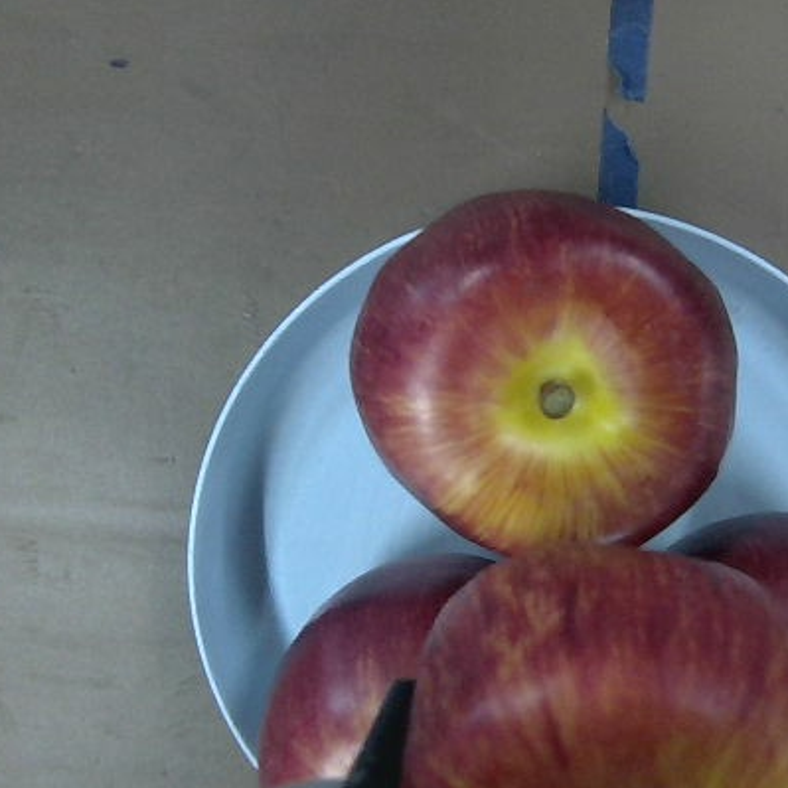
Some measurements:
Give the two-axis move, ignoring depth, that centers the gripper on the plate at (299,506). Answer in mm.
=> Left by 69 mm, up by 21 mm.
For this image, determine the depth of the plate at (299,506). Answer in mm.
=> 239 mm.
